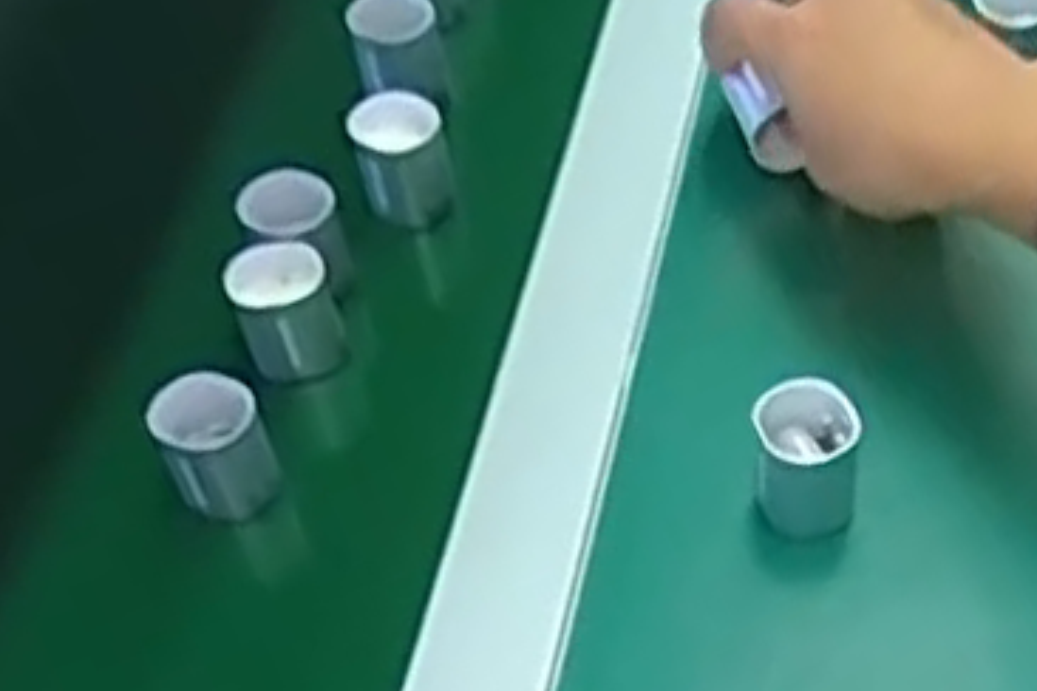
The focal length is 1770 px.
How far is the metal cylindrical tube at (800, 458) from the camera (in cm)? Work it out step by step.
Edges: (806, 376), (806, 540)
Actual size ≈ 4.7 cm
Size in pixels = 540 − 376 = 164 px
Distance = focal length × actual size ÷ size in pixels = 1770 × 4.7 ÷ 164 = 50.7 cm
